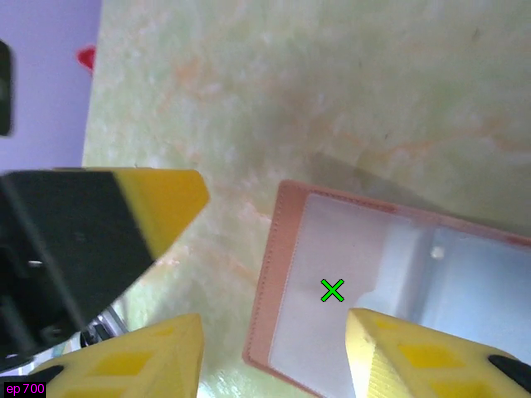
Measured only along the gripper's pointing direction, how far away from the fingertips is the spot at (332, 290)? 7.1 centimeters
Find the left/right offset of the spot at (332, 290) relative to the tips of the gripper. right by 3.4 centimeters
